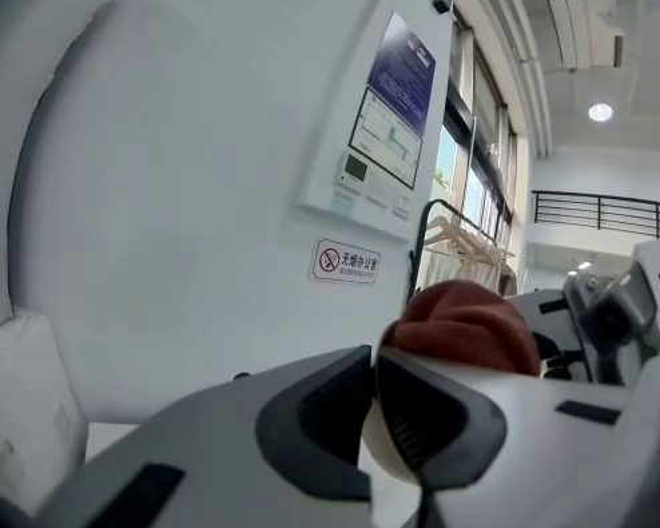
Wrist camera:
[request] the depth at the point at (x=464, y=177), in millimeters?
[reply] 1341
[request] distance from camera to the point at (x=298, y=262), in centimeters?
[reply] 51.5
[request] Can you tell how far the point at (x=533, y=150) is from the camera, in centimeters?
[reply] 254.1
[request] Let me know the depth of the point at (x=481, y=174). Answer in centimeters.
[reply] 166.3
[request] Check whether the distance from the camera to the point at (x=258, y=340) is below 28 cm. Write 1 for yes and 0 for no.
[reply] 0
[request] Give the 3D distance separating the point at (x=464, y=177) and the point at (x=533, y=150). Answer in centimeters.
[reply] 379.8
